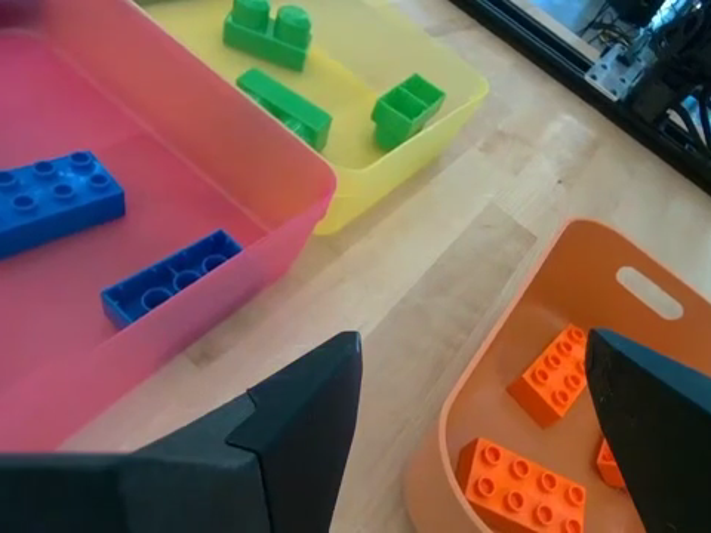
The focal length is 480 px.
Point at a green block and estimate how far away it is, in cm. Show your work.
Location: (302, 117)
Opposite edges: (247, 71), (327, 135)
Size in pixels = √((327 - 247)² + (135 - 71)²) = 102 px
Actual size ≈ 6.7 cm
Distance = focal length × actual size / size in pixels = 480 × 6.7 / 102 = 31.5 cm
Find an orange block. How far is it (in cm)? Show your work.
Location: (547, 390)
Opposite edges: (539, 357), (579, 395)
Size in pixels = √((579 - 539)² + (395 - 357)²) = 55 px
Actual size ≈ 3.1 cm
Distance = focal length × actual size / size in pixels = 480 × 3.1 / 55 = 27.1 cm
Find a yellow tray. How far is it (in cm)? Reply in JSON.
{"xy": [372, 49], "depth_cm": 39.8}
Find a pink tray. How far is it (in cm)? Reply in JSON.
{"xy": [76, 80], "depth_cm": 29.5}
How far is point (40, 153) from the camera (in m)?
0.26
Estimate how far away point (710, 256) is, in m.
0.49
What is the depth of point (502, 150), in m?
0.45
